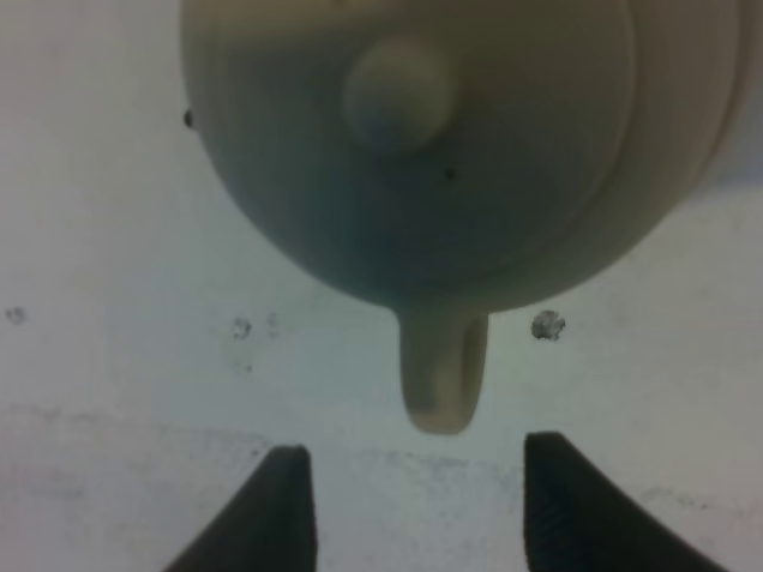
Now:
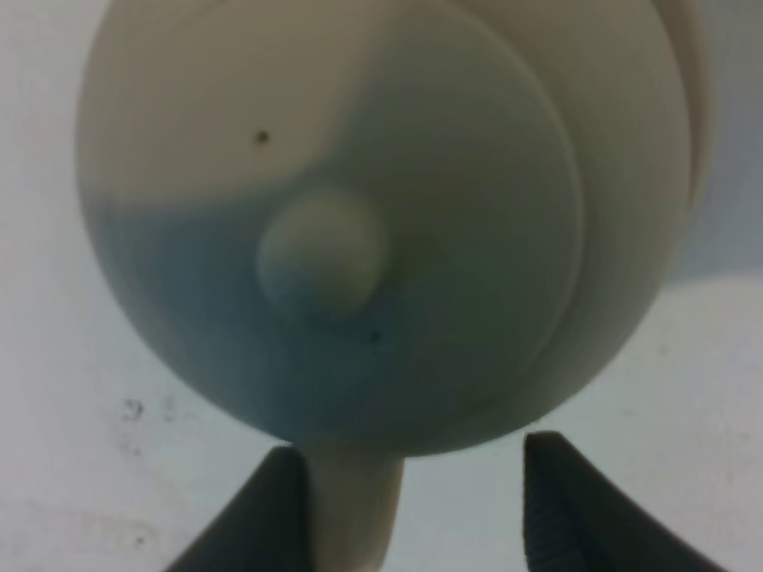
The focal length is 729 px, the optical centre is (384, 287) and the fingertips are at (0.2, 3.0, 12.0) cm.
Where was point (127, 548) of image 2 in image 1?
[244, 461]
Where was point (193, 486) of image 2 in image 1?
[299, 398]
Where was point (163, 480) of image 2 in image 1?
[272, 394]
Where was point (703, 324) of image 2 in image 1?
out of view
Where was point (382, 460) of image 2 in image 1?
[454, 310]
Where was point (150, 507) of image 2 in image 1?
[262, 421]
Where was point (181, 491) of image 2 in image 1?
[289, 403]
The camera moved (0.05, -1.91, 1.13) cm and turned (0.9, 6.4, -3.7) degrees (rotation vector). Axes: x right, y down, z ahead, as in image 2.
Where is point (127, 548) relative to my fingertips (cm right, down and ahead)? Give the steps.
Same point in image 1: (244, 461)
Lens distortion: small
Corrected for the turn = (244, 461) rotated by (-0.9, -6.4, 3.7) degrees = (145, 466)
Disparity in y = 466 - 548 = -82 px
Pixels from centre = 466 - 287 = 179 px
Depth = (focal length * move down - pixels from centre * move ahead) / disparity = (729 * (-1.91) - 179 * 1.13) / (-82) = (-1392.39 - 202.27) / (-82) = -1594.66 / (-82) = 19.4 cm
Right of the camera = (x - centre x) * depth / focal length = (127 - 384) * 19.4 / 729 = -6.8 cm
Down from the camera = (y - centre y) * depth / focal length = (548 - 287) * 19.4 / 729 = 6.9 cm
From the fingertips = (right, down, depth) - fingertips = (-6.8, 6.9, 19.4) - (0.2, 3.0, 12.0) = (-7.0, 3.9, 7.4) cm
Between the fingers? no
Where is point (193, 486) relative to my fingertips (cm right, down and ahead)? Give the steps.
Same point in image 1: (299, 398)
Lens distortion: small
Corrected for the turn = (299, 398) rotated by (-0.9, -6.4, 3.7) degrees = (207, 404)
Disparity in y = 404 - 486 = -82 px
Pixels from centre = 404 - 287 = 117 px
Depth = (focal length * move down - pixels from centre * move ahead) / disparity = (729 * (-1.91) - 117 * 1.13) / (-82) = (-1392.39 - 132.21) / (-82) = -1524.6 / (-82) = 18.6 cm
Right of the camera = (x - centre x) * depth / focal length = (193 - 384) * 18.6 / 729 = -4.9 cm
Down from the camera = (y - centre y) * depth / focal length = (486 - 287) * 18.6 / 729 = 5.1 cm
From the fingertips = (right, down, depth) - fingertips = (-4.9, 5.1, 18.6) - (0.2, 3.0, 12.0) = (-5.1, 2.1, 6.6) cm
Between the fingers? no
